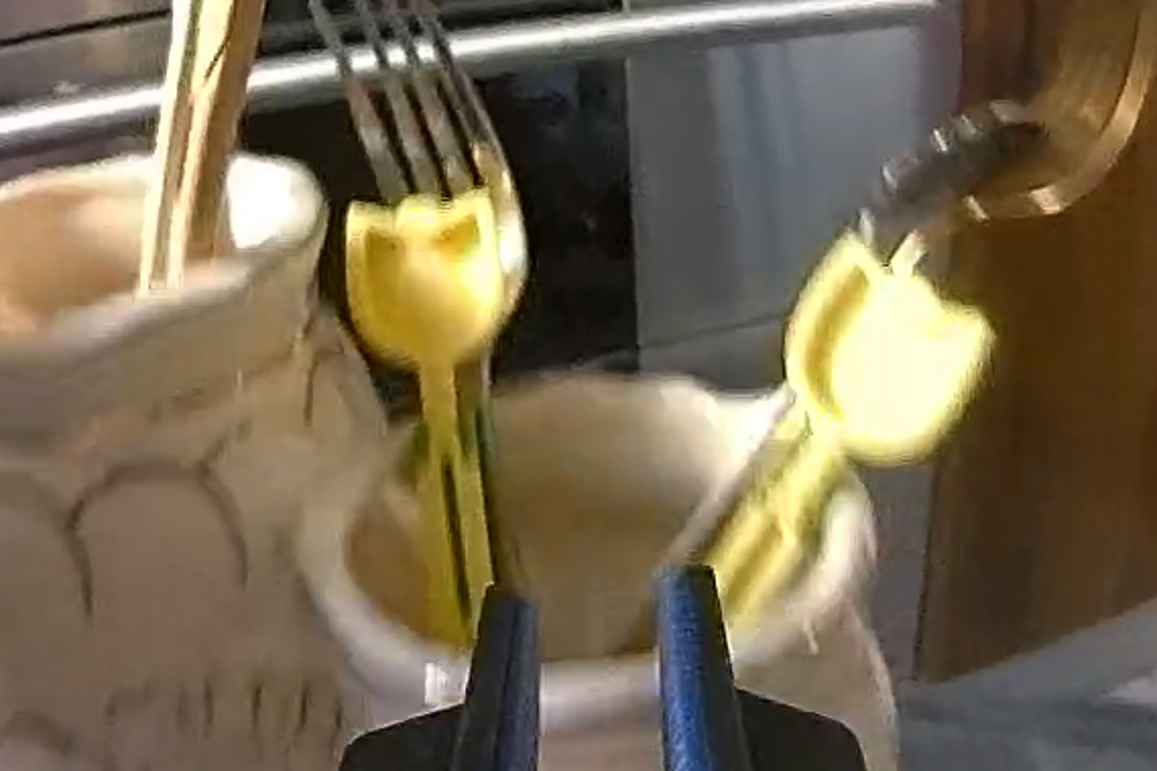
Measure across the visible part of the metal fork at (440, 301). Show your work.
Physical size: about 2.7 cm
Endpoints: (352, 314), (521, 290)
Size in pixels = sqrt((521 - 352)^2 + (314 - 290)^2) = 171 px
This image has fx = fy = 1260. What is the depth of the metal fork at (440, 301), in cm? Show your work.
Distance = focal length * physical size / size in pixels = 1260 * 2.7 / 171 = 19.9 cm
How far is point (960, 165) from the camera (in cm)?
16.8
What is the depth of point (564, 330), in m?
0.654
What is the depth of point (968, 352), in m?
0.158
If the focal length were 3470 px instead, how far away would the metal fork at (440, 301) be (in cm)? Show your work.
Distance = focal length * physical size / size in pixels = 3470 * 2.7 / 171 = 54.8 cm
